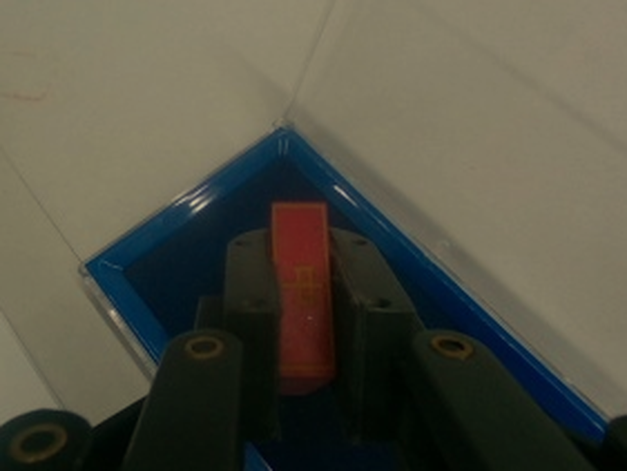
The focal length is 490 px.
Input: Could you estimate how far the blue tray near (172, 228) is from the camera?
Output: 15.0 centimeters.
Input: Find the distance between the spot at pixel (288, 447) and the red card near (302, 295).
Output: 5.7 centimeters.
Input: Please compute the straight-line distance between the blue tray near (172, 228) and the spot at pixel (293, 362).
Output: 8.1 centimeters.
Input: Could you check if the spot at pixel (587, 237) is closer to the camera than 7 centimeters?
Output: No.
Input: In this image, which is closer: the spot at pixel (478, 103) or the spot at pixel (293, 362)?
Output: The spot at pixel (293, 362).
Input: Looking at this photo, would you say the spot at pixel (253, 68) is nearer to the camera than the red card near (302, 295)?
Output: No.
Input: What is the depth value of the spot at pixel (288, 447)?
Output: 12.7 centimeters.
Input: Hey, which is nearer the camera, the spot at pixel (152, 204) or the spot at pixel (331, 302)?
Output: The spot at pixel (331, 302).
